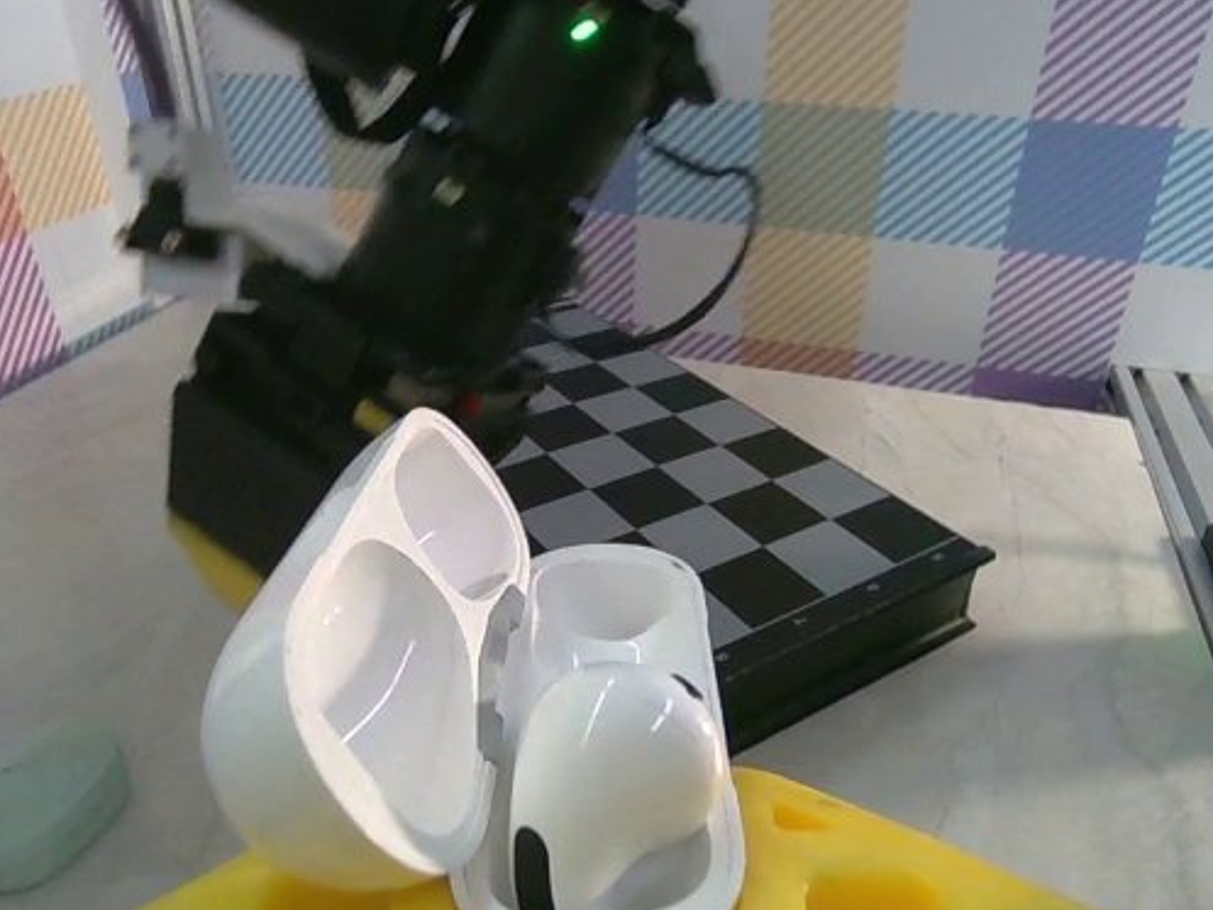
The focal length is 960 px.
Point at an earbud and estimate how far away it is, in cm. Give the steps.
Position in the image: (621, 755)
Endpoints: (618, 664), (618, 877)
Span in the image = 877 − 664 = 213 px
True span ≈ 1.5 cm
Depth = focal length × true span / span in the image = 960 × 1.5 / 213 = 6.8 cm
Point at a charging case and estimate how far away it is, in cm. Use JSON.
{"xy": [381, 674], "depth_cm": 7.2}
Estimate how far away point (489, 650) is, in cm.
8.5
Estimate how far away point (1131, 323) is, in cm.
66.1
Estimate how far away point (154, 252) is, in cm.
29.3
